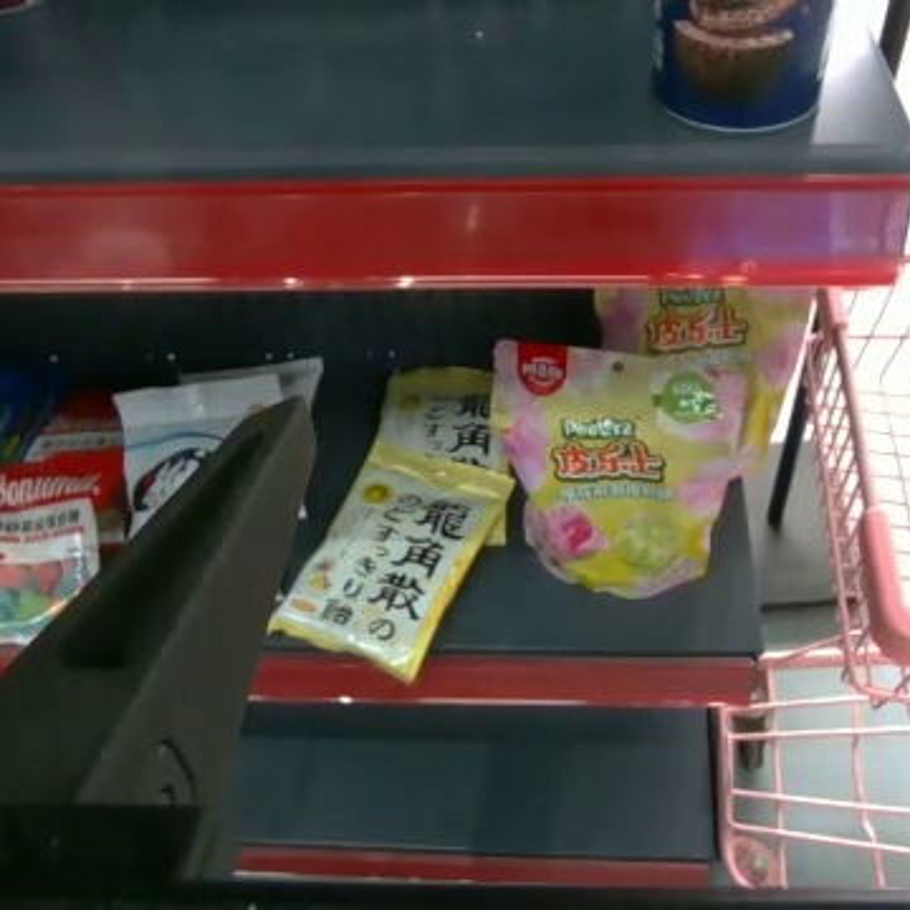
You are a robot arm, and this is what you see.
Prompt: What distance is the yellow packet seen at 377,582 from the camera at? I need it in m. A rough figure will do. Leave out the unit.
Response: 0.65

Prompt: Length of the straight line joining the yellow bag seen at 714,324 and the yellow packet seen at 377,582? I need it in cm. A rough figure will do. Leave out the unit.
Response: 33

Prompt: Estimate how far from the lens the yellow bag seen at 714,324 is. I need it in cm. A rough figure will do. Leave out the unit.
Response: 65

